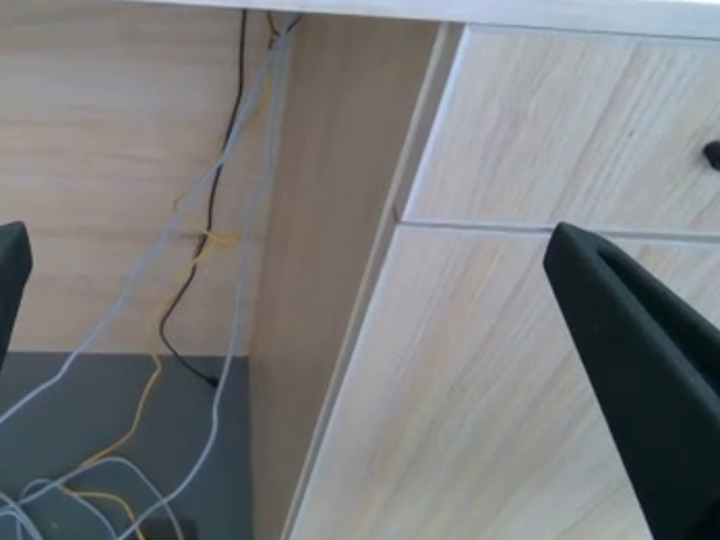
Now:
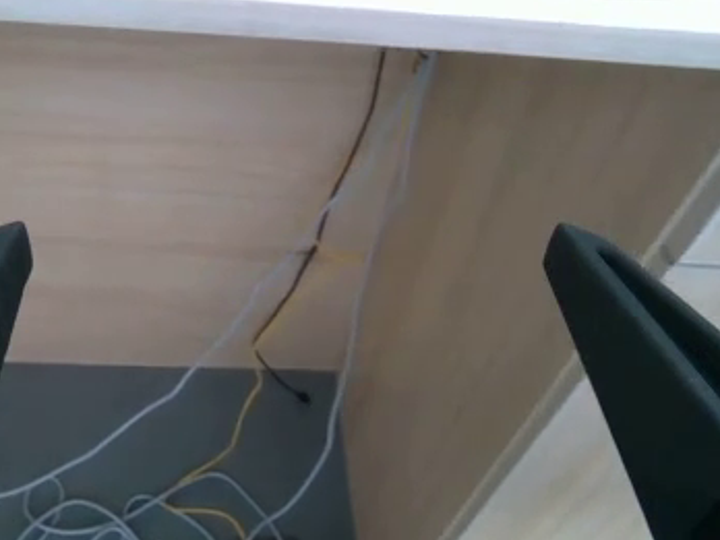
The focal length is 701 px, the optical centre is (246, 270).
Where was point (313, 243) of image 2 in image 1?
[205, 225]
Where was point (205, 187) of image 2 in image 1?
[90, 168]
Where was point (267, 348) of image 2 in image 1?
[174, 334]
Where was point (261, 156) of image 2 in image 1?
[141, 137]
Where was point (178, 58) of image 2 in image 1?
[43, 37]
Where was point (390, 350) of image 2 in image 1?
[271, 332]
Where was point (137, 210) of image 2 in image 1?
[25, 192]
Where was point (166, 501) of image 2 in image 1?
[65, 485]
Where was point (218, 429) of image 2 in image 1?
[123, 414]
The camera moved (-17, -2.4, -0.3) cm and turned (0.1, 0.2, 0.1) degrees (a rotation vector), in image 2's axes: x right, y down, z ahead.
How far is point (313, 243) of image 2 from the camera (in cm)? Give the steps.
Match in image 1: (205, 225)
Lens distortion: small
With the camera's turn undone = (205, 225) rotated by (-0.1, -0.2, -0.1) degrees = (202, 226)
Parallax in x = 202 - 313 = -111 px
Pixels from centre = 202 - 246 = -44 px
Depth = (focal length * move right - pixels from centre * move ahead) / parallax = (701 * (-17) - (-44) * (-0.3)) / (-111) = (-11917 - 13.2) / (-111) = -11930.2 / (-111) = 107.5 cm
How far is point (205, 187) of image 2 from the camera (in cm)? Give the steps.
Match in image 1: (90, 168)
Lens distortion: small
With the camera's turn undone = (90, 168) rotated by (-0.1, -0.2, -0.1) degrees = (87, 169)
Parallax in x = 87 - 205 = -118 px
Pixels from centre = 87 - 246 = -159 px
Depth = (focal length * move right - pixels from centre * move ahead) / parallax = (701 * (-17) - (-159) * (-0.3)) / (-118) = (-11917 - 47.7) / (-118) = -11964.7 / (-118) = 101.4 cm
